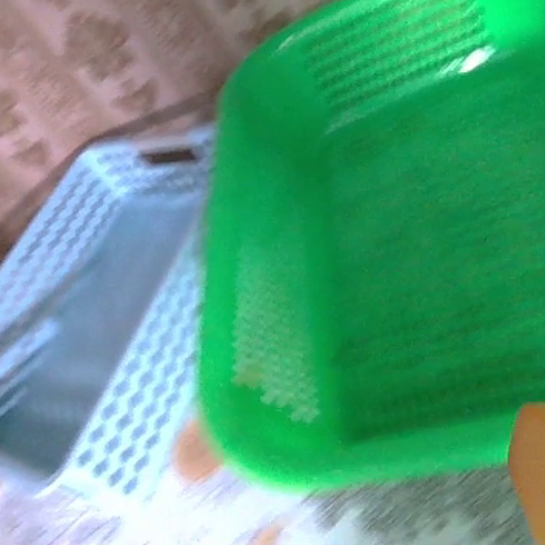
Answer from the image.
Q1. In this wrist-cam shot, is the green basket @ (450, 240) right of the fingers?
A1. yes

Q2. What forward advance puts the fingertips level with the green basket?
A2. 27.1 cm

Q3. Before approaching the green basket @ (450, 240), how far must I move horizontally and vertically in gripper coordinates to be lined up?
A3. right by 15.8 cm and down by 10.9 cm

